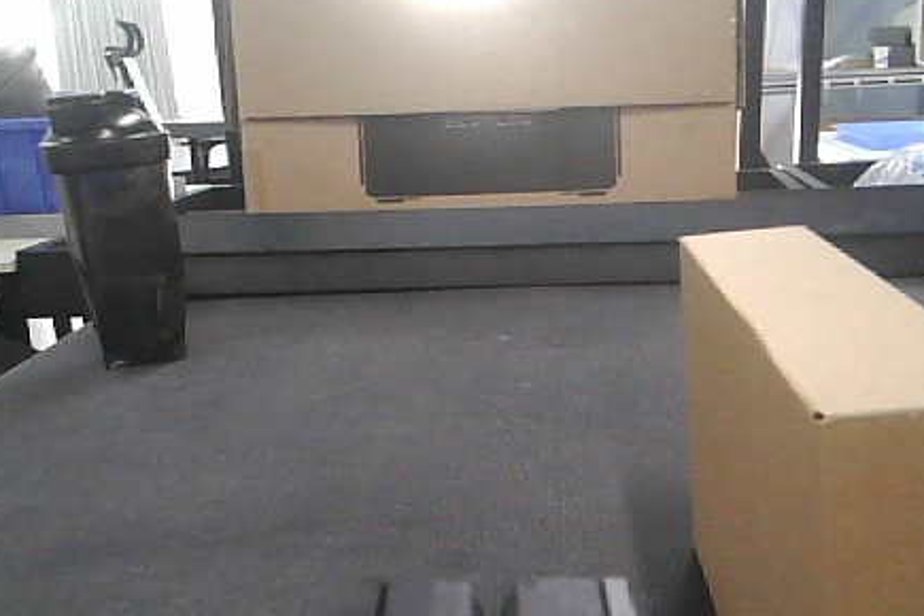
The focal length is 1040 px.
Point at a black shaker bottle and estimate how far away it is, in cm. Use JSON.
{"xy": [117, 228], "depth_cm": 76.6}
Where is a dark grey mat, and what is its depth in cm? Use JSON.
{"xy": [139, 566], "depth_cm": 49.5}
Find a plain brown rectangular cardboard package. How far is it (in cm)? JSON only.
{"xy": [869, 566], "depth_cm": 24.2}
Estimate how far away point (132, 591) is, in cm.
47.3
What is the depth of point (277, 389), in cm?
73.8
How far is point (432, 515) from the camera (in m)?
0.529
